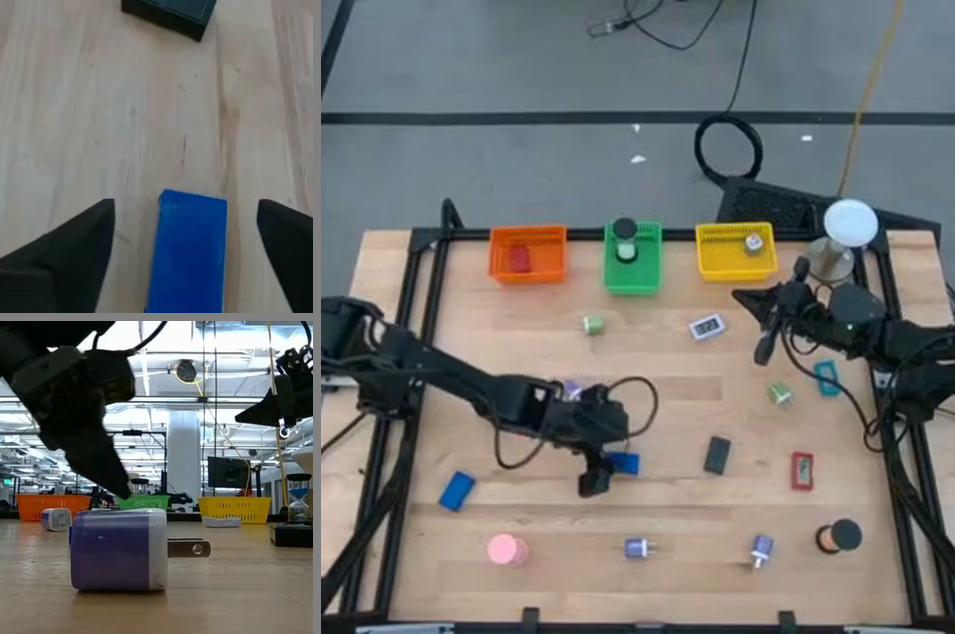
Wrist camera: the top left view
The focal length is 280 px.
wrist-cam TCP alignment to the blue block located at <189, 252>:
0.4 cm to the right / 3.1 cm down
